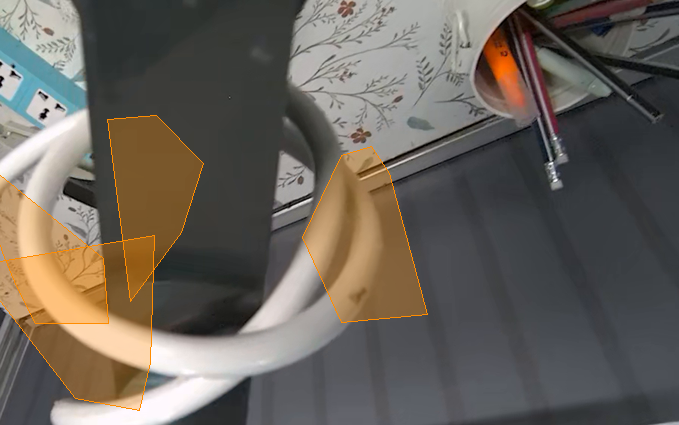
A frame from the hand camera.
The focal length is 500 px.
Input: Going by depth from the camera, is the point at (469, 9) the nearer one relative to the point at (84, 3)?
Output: no
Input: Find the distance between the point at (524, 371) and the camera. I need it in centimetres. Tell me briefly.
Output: Looks like 43.8 cm.
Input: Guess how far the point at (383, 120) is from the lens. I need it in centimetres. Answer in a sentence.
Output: The point at (383, 120) sits about 56.0 cm away.
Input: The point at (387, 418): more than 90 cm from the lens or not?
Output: no
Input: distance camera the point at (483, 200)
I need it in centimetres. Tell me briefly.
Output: Somewhere near 57.0 cm.
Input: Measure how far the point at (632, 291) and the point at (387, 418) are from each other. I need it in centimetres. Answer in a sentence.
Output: My estimate is 20.2 cm.
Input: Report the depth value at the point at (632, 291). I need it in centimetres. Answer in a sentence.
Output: The point at (632, 291) sits about 45.6 cm away.
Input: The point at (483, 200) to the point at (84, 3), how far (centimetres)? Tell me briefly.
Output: Around 53.2 cm, point to point.
